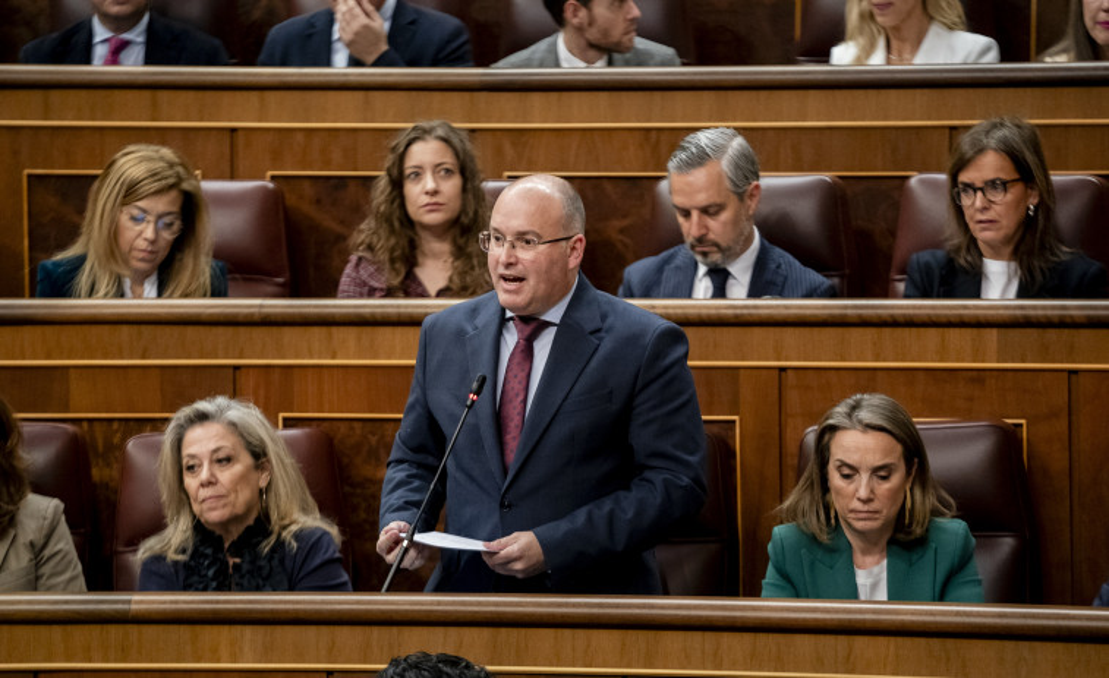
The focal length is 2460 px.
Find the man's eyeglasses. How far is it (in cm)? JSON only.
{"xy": [517, 242], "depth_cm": 437.7}
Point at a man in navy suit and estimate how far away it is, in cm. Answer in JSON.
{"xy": [572, 422], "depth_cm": 433.7}
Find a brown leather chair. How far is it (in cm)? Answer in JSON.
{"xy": [148, 498], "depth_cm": 488.3}
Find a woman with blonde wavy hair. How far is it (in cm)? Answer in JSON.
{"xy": [870, 516], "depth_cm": 454.7}
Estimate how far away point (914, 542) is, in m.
4.55
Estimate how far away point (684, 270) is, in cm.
538.1
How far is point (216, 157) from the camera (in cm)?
596.1
